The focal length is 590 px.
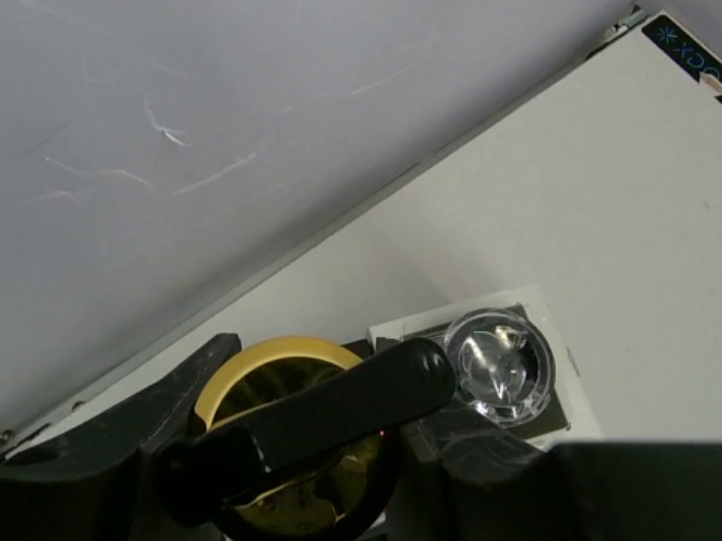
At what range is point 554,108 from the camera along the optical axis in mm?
554

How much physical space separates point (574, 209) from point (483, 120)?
0.137m

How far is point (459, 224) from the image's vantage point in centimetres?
51.1

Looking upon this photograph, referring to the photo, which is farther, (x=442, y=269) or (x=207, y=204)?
(x=442, y=269)

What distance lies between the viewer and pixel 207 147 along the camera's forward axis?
1.078 feet

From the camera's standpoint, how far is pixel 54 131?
0.245 m

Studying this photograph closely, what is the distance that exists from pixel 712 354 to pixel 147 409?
1.653 ft

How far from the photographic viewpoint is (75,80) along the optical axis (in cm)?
23.1

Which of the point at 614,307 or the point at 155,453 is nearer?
the point at 155,453

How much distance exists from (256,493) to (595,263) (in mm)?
471

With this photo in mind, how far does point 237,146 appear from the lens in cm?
34.7

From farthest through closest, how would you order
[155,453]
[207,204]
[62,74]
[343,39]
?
[207,204] → [343,39] → [62,74] → [155,453]

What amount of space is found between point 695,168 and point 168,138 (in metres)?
0.466

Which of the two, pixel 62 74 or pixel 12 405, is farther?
pixel 12 405

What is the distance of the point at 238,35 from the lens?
0.273 metres

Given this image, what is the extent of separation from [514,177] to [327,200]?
168mm

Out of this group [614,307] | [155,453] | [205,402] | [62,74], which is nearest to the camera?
[155,453]

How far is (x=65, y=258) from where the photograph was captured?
324 mm

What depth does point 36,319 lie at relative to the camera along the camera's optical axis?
35.5cm

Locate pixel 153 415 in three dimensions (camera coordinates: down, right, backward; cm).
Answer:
(2.3, -3.2, -9.0)

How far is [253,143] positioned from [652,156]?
14.80 inches

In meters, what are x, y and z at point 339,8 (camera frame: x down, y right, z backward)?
(-0.136, -0.011, -0.307)

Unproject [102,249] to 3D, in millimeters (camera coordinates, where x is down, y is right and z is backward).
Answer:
(-12, -153, -341)
